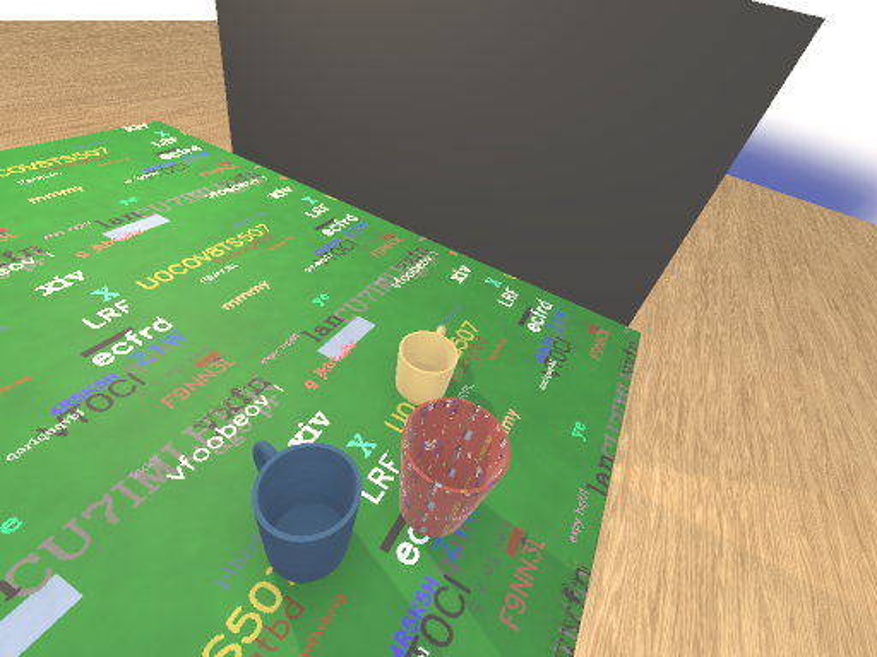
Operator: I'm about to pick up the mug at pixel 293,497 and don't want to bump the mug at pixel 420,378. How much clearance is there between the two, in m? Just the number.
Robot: 0.147
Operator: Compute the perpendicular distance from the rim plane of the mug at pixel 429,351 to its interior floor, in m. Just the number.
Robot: 0.052
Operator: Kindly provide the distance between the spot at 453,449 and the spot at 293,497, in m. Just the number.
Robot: 0.153
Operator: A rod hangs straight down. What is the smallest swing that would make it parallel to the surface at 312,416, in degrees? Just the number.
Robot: 90
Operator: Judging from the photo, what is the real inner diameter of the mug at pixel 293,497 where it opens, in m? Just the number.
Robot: 0.071
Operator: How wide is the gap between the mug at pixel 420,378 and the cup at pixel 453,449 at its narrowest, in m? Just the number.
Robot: 0.080
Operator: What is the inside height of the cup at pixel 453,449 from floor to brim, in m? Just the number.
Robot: 0.106
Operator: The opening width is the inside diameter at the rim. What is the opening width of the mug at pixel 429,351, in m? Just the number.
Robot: 0.066
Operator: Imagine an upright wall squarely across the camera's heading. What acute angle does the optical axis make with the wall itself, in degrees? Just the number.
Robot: 50
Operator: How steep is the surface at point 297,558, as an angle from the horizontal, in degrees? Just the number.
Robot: 87
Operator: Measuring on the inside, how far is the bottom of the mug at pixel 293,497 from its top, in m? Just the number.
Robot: 0.087
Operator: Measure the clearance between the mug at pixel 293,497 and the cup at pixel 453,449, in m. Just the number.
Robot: 0.036
